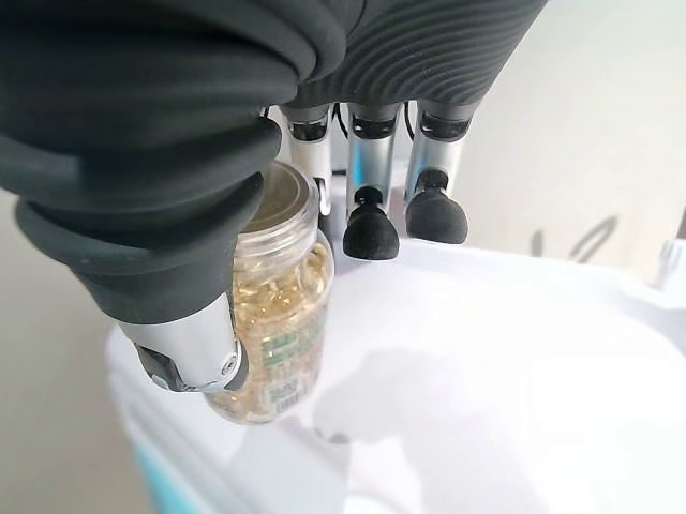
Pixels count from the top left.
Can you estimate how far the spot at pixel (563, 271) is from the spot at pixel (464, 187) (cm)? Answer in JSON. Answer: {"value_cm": 32.5}
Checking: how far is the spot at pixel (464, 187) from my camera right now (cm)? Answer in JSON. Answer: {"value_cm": 75.1}
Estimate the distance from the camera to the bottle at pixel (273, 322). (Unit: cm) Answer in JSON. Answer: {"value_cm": 14.7}
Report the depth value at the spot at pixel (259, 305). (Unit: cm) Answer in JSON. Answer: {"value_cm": 14.2}
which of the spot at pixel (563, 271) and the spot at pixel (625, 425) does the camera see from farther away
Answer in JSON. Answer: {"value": "spot at pixel (563, 271)"}
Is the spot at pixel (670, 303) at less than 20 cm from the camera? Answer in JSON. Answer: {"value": false}
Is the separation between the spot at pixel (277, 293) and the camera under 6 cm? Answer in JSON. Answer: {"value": false}
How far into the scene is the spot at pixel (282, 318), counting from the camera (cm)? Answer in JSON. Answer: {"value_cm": 14.8}
